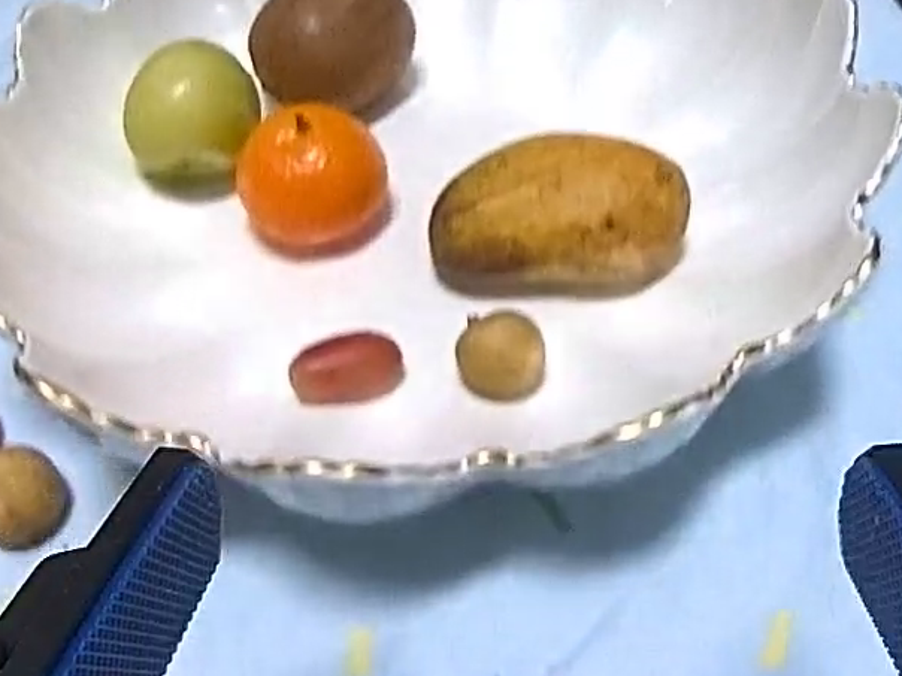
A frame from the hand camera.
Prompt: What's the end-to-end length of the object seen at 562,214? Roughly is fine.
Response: 0.07 meters

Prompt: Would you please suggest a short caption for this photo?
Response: Assorted produce in a scalloped bowl

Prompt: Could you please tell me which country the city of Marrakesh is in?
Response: Marrakesh is in Morocco.

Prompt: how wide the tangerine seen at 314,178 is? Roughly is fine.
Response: 0.05 meters

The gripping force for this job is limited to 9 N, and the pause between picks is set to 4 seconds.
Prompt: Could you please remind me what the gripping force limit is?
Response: The gripping force is limited to 9 N.

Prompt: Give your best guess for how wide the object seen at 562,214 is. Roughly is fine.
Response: 0.05 meters

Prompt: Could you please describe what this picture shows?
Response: A white scalloped bowl with a shiny metallic-looking rim holds several fruits and other roundish items on a light blue surface, with two dark gripper fingers in the foreground.

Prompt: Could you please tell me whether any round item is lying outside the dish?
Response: Yes, at the left edge.

